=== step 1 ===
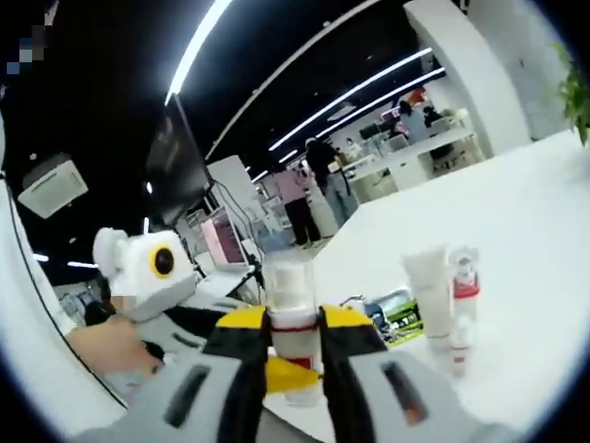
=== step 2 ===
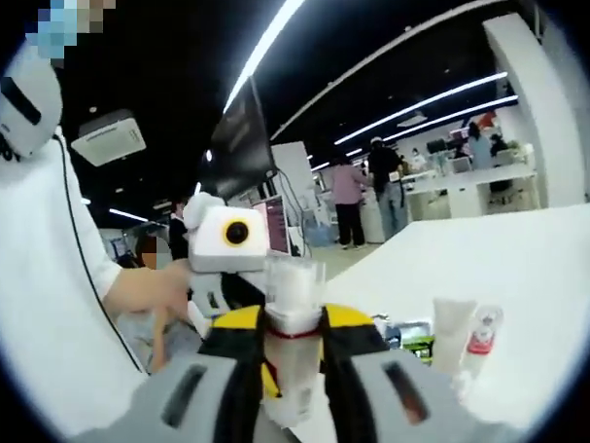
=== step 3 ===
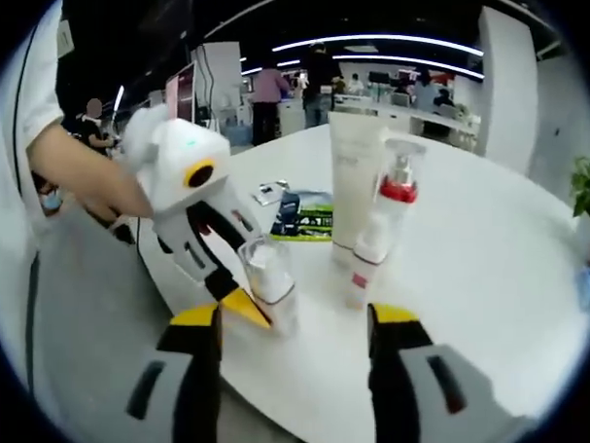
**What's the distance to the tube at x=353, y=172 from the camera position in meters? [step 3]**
Its depth is about 0.190 m.

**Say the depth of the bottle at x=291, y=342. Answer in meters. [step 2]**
I'd say 0.103 m.

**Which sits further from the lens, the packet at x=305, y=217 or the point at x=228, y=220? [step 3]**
It's the packet at x=305, y=217.

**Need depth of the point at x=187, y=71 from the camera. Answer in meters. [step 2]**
I'd say 1.526 m.

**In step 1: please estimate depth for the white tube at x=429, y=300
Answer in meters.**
About 0.202 m.

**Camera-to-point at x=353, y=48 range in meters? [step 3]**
Close to 3.505 m.

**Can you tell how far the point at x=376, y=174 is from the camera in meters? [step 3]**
The depth is 0.181 m.

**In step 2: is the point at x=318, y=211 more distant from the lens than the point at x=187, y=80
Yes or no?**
Yes

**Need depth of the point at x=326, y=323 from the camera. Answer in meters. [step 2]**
Maybe 0.099 m.

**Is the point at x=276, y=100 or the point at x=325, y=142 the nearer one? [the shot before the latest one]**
Should be the point at x=276, y=100.

